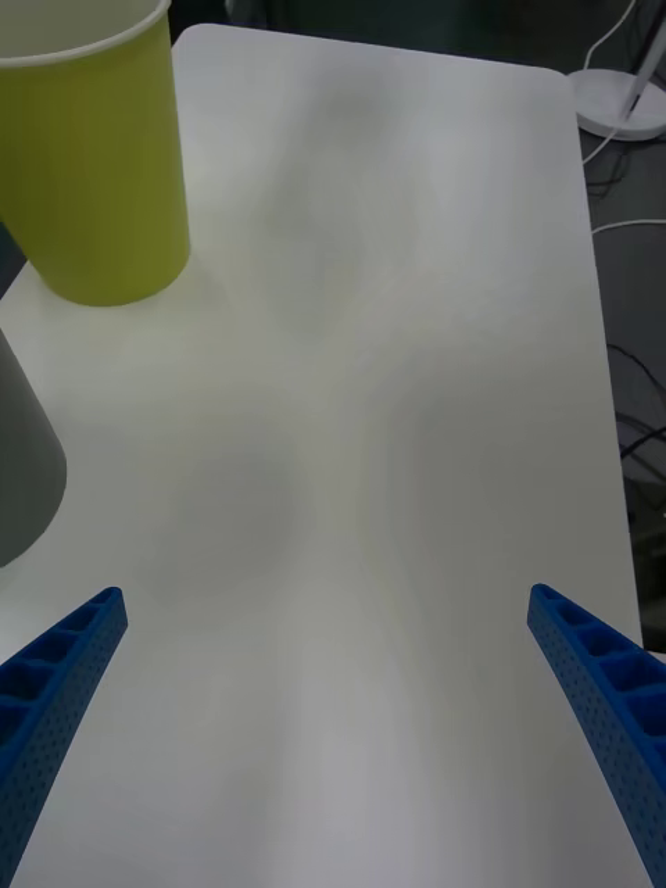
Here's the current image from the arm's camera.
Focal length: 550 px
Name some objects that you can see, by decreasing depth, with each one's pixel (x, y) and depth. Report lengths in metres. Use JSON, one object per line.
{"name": "black cable", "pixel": [632, 33], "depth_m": 2.365}
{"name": "black cable", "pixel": [620, 167], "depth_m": 1.885}
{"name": "black cable", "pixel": [622, 418], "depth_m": 1.356}
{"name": "yellow-green paper cup", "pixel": [92, 186], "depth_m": 0.426}

